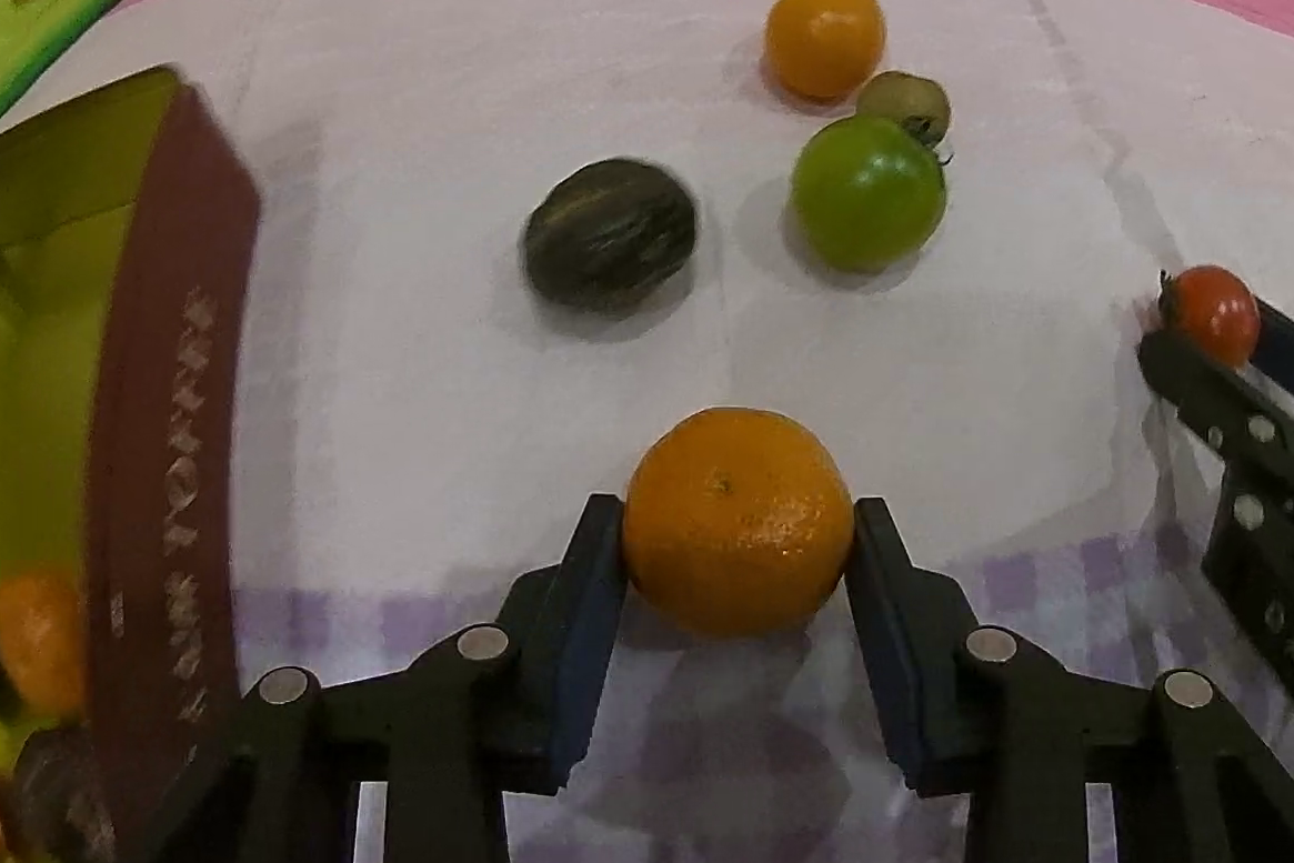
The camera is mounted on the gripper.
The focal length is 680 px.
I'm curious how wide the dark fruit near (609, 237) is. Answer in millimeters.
39 millimeters
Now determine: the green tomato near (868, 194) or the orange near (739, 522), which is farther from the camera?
The green tomato
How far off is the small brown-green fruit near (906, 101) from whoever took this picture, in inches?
6.4 inches
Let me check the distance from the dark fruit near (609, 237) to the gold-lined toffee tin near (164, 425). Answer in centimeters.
10.3 centimeters
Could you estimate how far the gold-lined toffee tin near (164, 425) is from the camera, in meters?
0.103 meters
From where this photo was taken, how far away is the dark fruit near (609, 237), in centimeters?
13.1 centimeters
